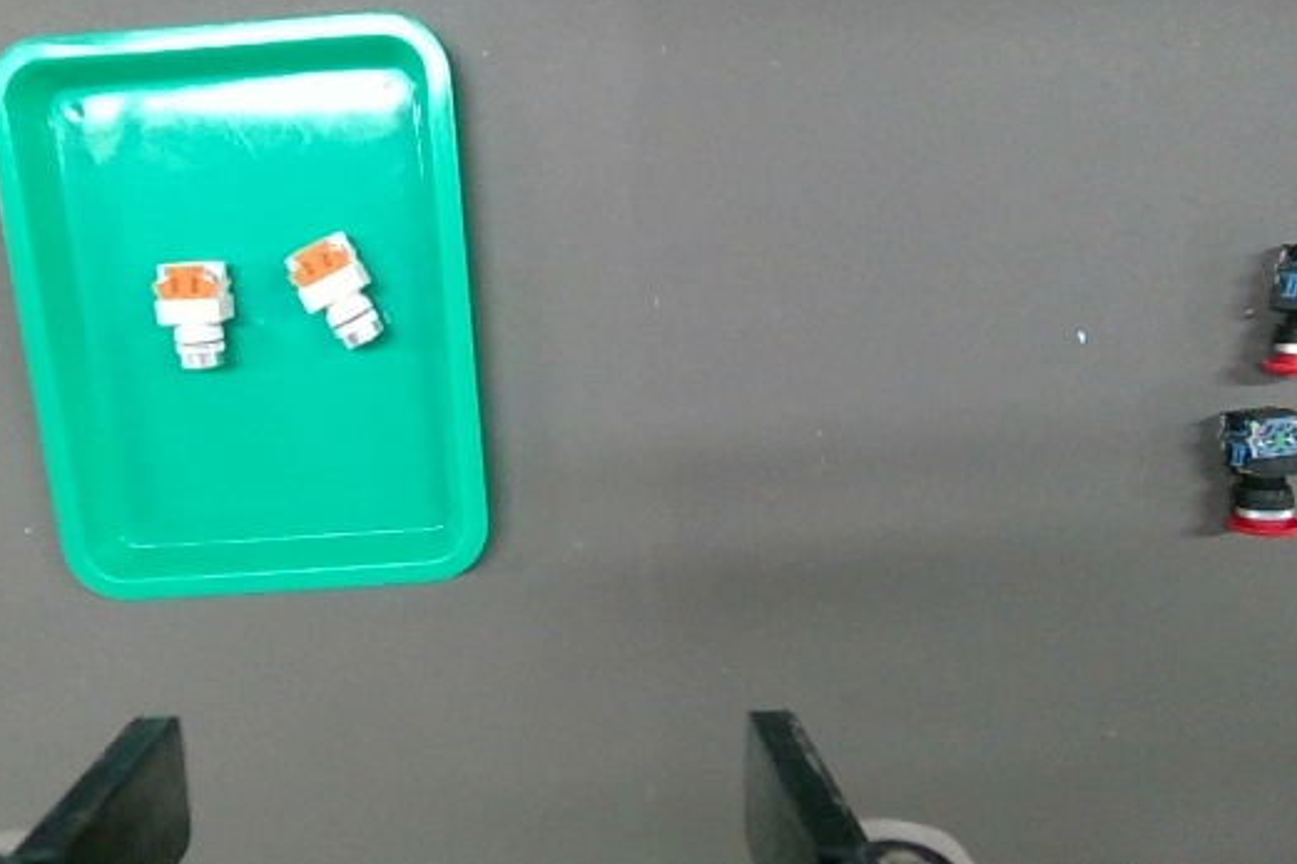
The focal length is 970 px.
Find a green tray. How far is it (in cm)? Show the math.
Pixel: (309, 464)
Endpoints: (212, 26), (259, 592)
Apparent span = sqrt((259 - 212)**2 + (592 - 26)**2) = 568 px
Actual span ~ 33.5 cm
Depth = focal length * actual span / apparent span = 970 * 33.5 / 568 = 57.2 cm
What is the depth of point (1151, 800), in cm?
65.9
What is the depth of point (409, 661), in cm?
63.8
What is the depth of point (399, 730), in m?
0.650
